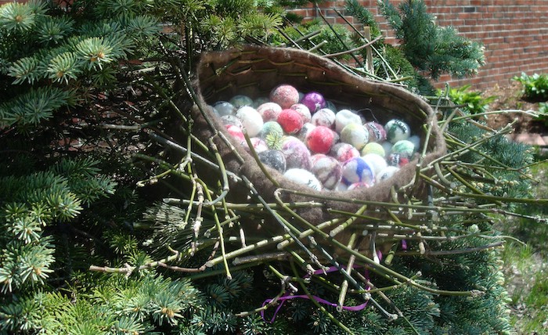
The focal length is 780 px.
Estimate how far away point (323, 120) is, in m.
1.556
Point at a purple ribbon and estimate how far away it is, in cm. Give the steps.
Pixel: (314, 297)
Opposite edges: (262, 306), (368, 287)
Apparent size = √((368 − 262)² + (306 − 287)²) = 108 px
Actual size ≈ 17.0 cm
Distance = focal length × actual size ÷ apparent size = 780 × 17.0 ÷ 108 = 122.8 cm
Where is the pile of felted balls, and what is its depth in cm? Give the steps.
Pixel: (317, 138)
Opposite edges: (214, 112), (408, 162)
Apparent size = √((408 − 214)² + (162 − 112)²) = 200 px
Actual size ≈ 38.6 cm
Distance = focal length × actual size ÷ apparent size = 780 × 38.6 ÷ 200 = 150.5 cm
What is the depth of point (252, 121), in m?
1.465
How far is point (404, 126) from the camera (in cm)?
153.3
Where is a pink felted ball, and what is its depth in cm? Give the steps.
Pixel: (344, 152)
Opposite edges: (330, 151), (358, 153)
Apparent size = √((358 − 330)² + (153 − 151)²) = 28 px
Actual size ≈ 5.4 cm
Distance = focal length × actual size ÷ apparent size = 780 × 5.4 ÷ 28 = 150.4 cm
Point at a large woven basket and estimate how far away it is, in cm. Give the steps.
Pixel: (333, 88)
Opposite edges: (195, 81), (439, 156)
Apparent size = √((439 − 195)² + (156 − 81)²) = 255 px
Actual size ≈ 49.6 cm
Distance = focal length × actual size ÷ apparent size = 780 × 49.6 ÷ 255 = 151.7 cm
